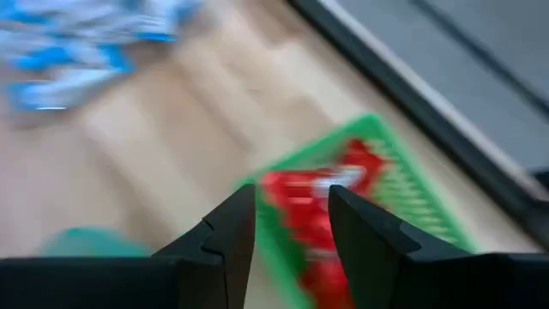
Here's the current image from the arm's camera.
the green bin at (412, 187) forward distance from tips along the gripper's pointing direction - 72 millimeters
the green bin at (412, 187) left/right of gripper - right
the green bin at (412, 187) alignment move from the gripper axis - right by 83 millimeters, then down by 32 millimeters
